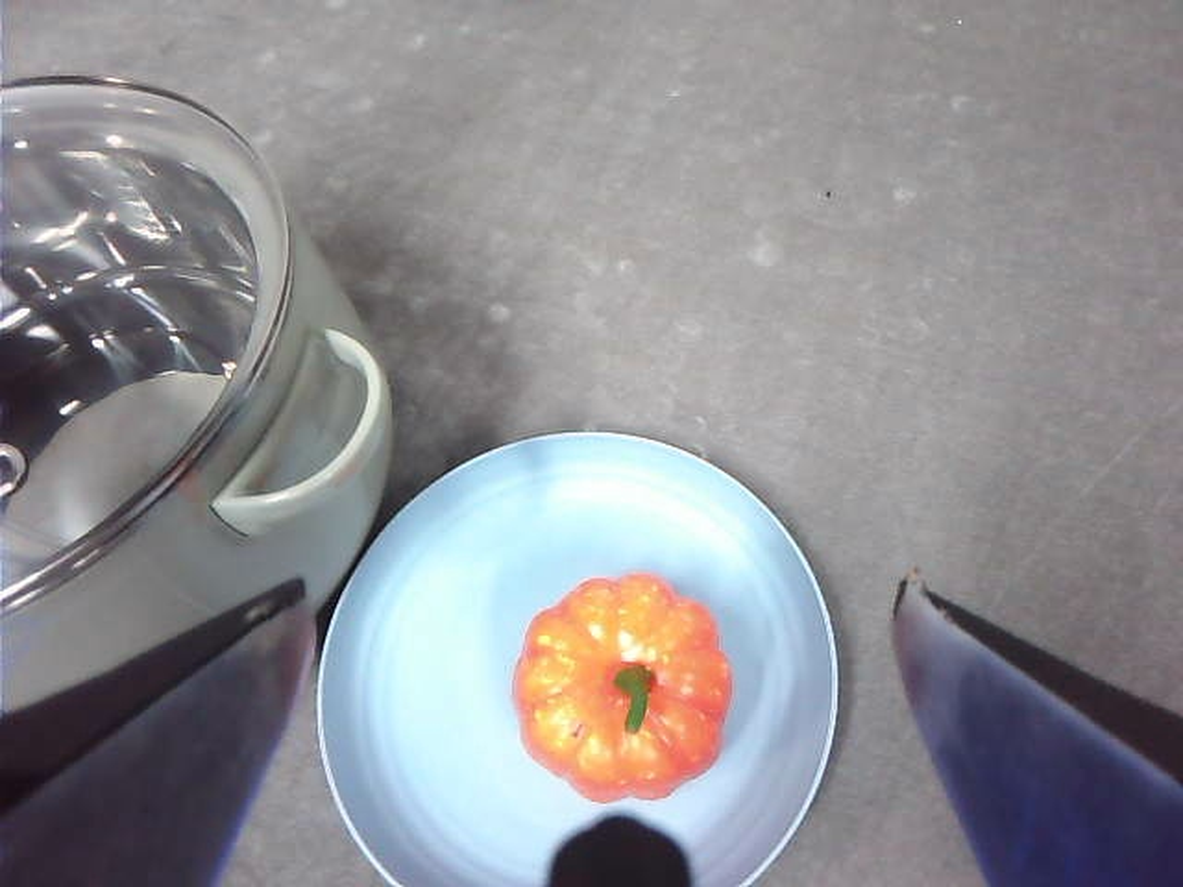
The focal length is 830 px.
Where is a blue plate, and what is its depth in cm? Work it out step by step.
Position in the image: (446, 802)
Edges: (577, 435), (577, 830)
Size in the image = 830 − 435 = 395 px
Real size ≈ 15.9 cm
Distance from the camera = focal length × real size ÷ size in the image = 830 × 15.9 ÷ 395 = 33.4 cm
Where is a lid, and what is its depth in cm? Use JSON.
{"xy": [145, 230], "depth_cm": 35.0}
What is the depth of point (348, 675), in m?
0.33
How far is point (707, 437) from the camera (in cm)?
39.4
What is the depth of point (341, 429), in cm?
29.3
